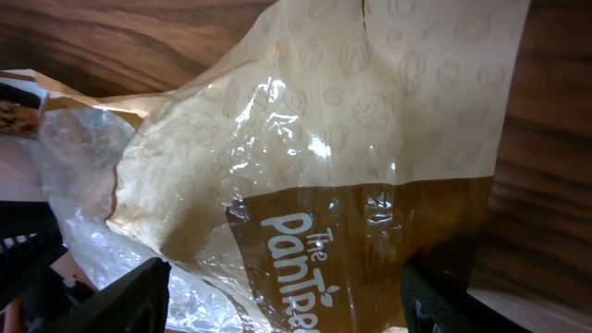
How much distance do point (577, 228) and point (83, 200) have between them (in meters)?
0.181

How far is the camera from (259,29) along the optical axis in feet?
0.263

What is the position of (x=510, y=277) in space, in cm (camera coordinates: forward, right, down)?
(7.9, 5.8, 3.0)

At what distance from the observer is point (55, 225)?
16.5 cm

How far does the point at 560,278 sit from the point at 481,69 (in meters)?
0.056

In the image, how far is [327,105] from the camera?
0.235ft

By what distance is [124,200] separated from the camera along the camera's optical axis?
0.344ft

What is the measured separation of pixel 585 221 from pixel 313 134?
0.063 meters

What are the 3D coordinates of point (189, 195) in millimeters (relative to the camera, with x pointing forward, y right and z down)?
(94, -33, 10)

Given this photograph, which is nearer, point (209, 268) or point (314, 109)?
point (314, 109)

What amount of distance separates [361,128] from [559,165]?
0.136 ft

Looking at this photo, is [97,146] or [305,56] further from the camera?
[97,146]

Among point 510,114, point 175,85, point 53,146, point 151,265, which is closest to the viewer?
point 510,114

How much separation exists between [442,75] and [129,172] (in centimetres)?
9.8

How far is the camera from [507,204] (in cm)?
7.1

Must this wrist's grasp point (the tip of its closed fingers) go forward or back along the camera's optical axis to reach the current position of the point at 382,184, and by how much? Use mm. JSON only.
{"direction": "back", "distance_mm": 17}

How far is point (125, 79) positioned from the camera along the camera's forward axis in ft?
0.412

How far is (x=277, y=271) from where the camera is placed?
93 mm

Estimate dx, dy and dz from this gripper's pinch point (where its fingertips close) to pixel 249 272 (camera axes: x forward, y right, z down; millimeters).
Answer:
(2, -14, 0)

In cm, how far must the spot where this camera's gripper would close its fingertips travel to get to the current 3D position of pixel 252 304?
2.1

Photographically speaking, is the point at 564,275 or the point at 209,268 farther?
the point at 209,268

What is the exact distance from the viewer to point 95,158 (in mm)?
130

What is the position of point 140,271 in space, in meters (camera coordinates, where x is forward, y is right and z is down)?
(0.081, -0.042, 0.029)

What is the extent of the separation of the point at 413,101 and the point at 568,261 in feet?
0.173

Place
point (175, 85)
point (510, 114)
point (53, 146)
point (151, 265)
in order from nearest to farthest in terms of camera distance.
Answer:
point (510, 114), point (151, 265), point (175, 85), point (53, 146)

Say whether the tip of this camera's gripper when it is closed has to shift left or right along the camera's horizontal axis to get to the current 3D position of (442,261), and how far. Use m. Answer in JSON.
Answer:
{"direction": "right", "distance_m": 0.044}

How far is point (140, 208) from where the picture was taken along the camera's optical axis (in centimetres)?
10.3
